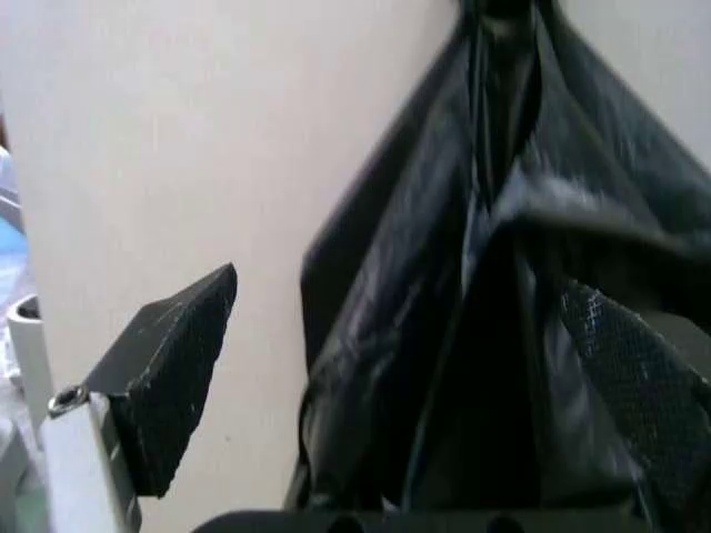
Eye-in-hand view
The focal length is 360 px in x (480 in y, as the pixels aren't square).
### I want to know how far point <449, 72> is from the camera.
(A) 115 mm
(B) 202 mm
(B) 202 mm

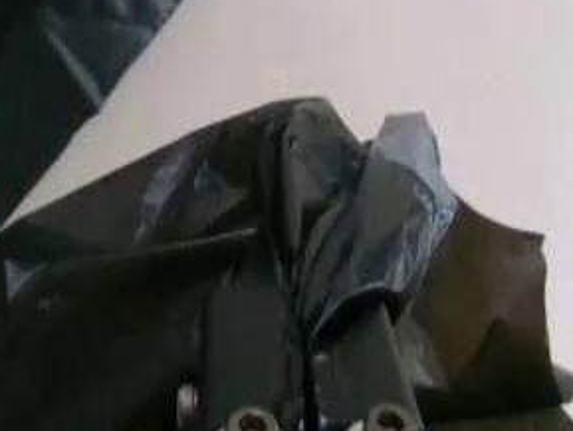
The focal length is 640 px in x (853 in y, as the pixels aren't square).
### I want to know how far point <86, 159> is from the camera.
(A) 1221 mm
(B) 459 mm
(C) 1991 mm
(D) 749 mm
(B) 459 mm

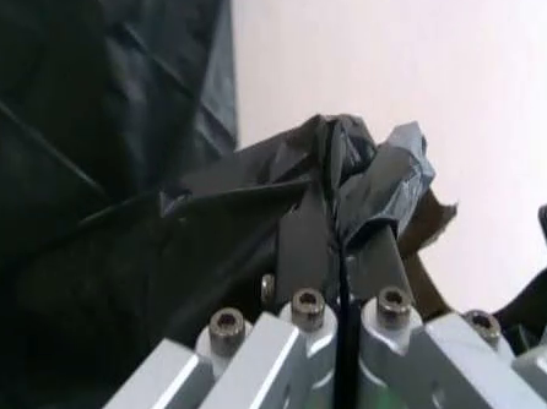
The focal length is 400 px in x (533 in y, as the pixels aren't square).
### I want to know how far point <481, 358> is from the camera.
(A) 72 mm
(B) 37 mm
(A) 72 mm

